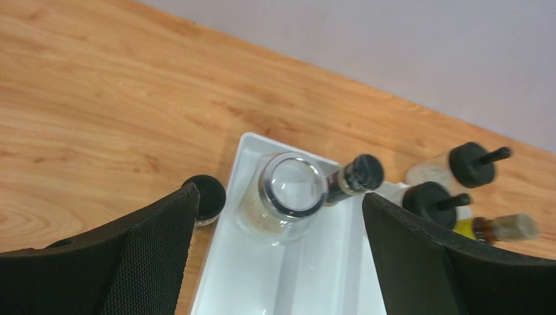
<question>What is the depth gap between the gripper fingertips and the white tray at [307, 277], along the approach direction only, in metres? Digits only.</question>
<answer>0.034</answer>
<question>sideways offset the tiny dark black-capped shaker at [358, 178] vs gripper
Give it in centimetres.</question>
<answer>right: 7.9</answer>
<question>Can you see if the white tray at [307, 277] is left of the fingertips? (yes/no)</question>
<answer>No</answer>
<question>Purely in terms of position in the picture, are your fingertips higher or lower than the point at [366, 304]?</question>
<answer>Higher</answer>
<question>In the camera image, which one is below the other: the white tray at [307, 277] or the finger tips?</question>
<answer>The white tray at [307, 277]</answer>
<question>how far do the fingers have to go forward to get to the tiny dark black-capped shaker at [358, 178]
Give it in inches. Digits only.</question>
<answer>3.9</answer>
